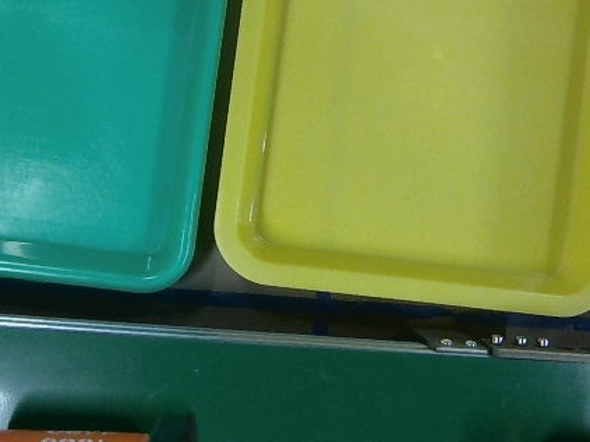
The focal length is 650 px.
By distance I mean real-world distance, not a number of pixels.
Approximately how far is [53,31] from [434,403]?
32.9 centimetres

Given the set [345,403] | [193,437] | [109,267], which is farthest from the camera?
[109,267]

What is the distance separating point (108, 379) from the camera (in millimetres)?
369

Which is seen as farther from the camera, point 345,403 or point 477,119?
point 477,119

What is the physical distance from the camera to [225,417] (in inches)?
14.63

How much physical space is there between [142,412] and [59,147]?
174 mm

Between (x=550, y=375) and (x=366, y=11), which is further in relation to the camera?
(x=366, y=11)

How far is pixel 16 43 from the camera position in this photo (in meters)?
0.419

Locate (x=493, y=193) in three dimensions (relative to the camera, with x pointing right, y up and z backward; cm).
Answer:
(13.6, 1.9, -43.7)

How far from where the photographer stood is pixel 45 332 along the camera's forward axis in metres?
0.367

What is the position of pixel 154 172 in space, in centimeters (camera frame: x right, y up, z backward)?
(-9.1, 3.2, -42.6)

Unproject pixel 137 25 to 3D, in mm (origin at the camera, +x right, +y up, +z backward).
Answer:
(-101, 126, -421)

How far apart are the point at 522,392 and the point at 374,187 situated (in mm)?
157

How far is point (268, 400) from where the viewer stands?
371mm

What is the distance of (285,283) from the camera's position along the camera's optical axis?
1.329 ft

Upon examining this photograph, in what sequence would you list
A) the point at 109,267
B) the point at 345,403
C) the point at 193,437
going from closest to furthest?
the point at 193,437 → the point at 345,403 → the point at 109,267

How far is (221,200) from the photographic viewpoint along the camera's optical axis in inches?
15.85

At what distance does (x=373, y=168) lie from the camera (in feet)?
1.421

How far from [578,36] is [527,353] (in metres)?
0.223

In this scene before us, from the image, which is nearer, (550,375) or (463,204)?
(550,375)

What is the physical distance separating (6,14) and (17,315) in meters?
0.191

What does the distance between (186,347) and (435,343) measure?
14.4 cm

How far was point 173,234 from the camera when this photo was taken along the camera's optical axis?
0.414 metres
